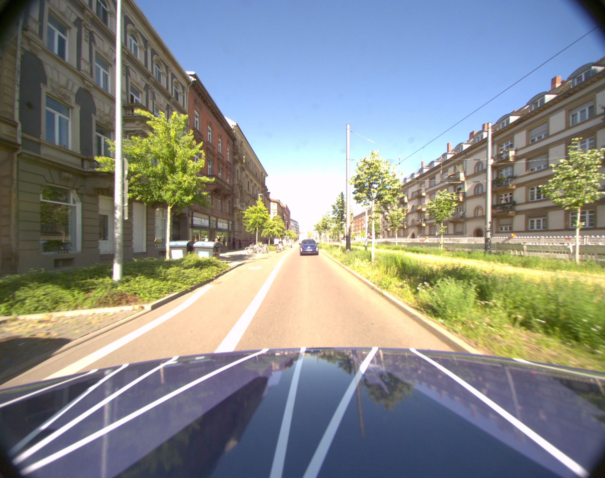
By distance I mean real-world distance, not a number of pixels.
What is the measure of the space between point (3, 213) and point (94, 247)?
142 inches

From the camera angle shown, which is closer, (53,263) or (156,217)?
(53,263)

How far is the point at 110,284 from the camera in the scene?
5266 mm

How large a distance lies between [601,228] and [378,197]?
22.6 meters

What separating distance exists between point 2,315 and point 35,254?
7133 mm

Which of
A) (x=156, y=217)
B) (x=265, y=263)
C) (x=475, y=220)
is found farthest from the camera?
(x=475, y=220)

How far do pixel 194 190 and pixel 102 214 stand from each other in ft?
20.9

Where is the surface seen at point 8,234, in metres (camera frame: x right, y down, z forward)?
(-11.00, -0.27, 7.92)

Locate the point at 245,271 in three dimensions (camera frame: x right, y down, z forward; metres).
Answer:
(-3.26, 1.66, 11.82)

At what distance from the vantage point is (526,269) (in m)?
10.8

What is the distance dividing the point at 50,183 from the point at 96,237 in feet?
10.1

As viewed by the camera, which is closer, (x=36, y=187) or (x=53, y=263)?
(x=36, y=187)

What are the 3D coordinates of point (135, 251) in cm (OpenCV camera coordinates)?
(-1128, 64, 1424)

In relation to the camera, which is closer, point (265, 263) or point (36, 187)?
point (36, 187)

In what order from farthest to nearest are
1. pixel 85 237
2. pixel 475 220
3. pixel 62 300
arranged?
pixel 475 220
pixel 85 237
pixel 62 300

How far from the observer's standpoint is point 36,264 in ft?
28.8

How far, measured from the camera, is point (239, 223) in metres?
35.7

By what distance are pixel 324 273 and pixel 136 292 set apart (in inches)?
282

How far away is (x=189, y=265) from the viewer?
29.7ft

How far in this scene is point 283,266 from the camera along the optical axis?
43.5ft

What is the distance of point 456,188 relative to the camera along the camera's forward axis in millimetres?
35053

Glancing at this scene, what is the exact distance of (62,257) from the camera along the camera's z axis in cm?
976

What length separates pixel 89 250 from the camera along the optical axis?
1089 centimetres
